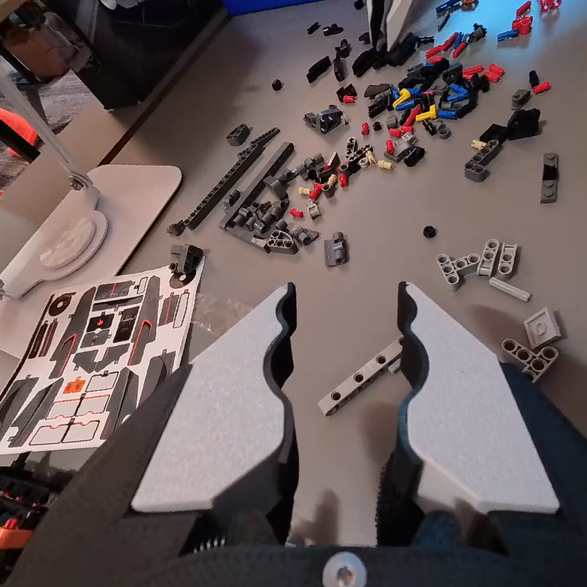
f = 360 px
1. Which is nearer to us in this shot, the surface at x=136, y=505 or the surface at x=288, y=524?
The surface at x=136, y=505 is nearer the lens.
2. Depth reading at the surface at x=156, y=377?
Approximately 26.5 cm.
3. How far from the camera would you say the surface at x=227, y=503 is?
6.3 cm, roughly.
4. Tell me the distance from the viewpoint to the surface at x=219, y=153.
Approximately 39.9 cm.
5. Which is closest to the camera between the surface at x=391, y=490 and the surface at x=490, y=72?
The surface at x=391, y=490 sits closer.
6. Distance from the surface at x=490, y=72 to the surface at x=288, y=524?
Roughly 36.0 cm in a straight line.
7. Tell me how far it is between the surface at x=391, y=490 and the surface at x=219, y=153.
Looks like 35.2 cm.
